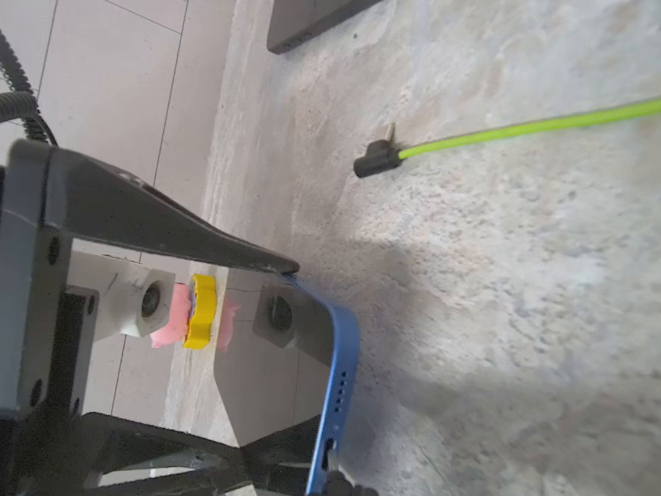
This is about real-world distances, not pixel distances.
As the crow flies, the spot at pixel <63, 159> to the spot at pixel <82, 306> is 5.1 cm.
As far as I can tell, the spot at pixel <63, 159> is 11.6 cm from the camera.
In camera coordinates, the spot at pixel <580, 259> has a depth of 9.0 cm.
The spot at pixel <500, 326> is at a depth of 10.4 cm.
